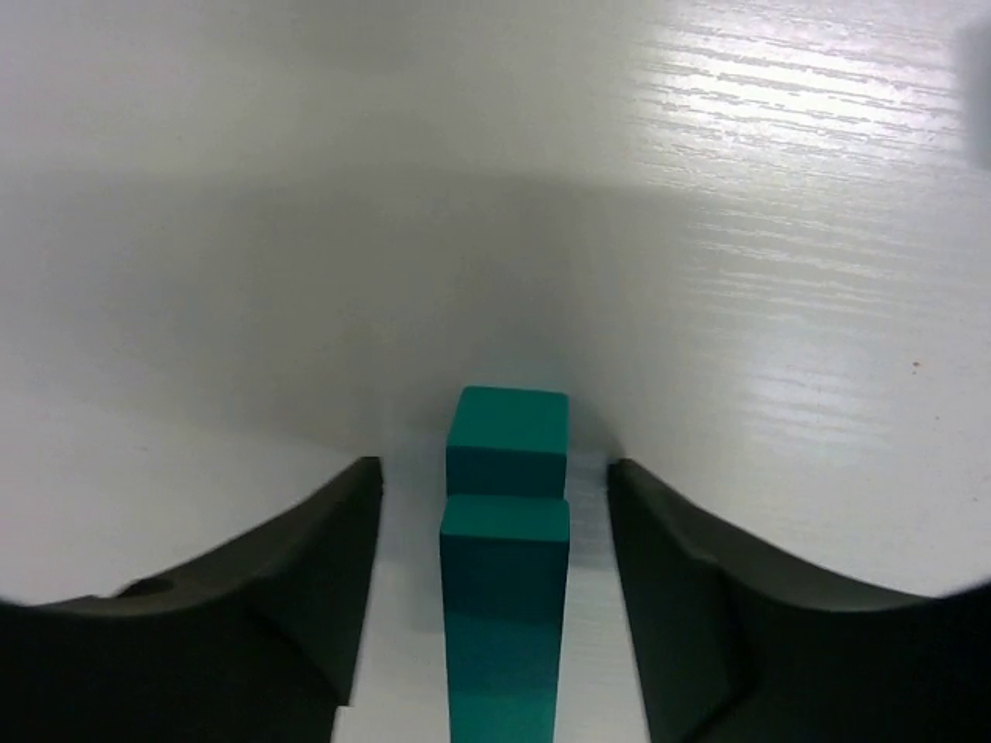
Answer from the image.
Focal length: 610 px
Can you tell how far the cube at pixel x=507, y=440 is from the camera?
Answer: 12 cm
Would the cube at pixel x=507, y=440 make it through a 6 cm-wide passage?
Answer: Yes
